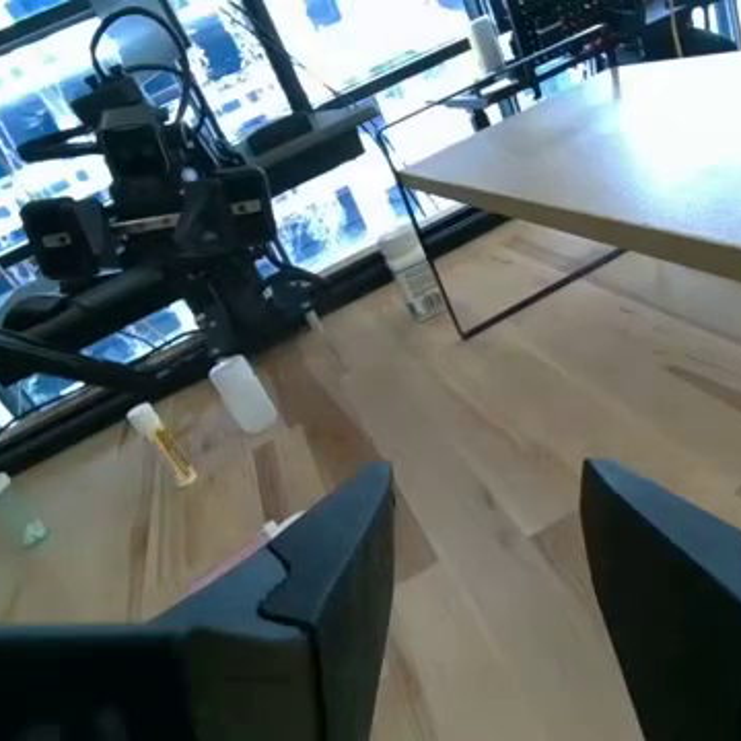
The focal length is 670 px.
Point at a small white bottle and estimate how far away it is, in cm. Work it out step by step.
Location: (402, 250)
Opposite edges: (392, 233), (433, 314)
Span in pixels = √((433 - 392)² + (314 - 233)²) = 91 px
Physical span ≈ 8.6 cm
Distance from the camera = focal length · physical span / span in pixels = 670 · 8.6 / 91 = 63.3 cm
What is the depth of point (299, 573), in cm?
6.7
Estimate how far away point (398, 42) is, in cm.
290.4
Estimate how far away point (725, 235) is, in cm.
20.1
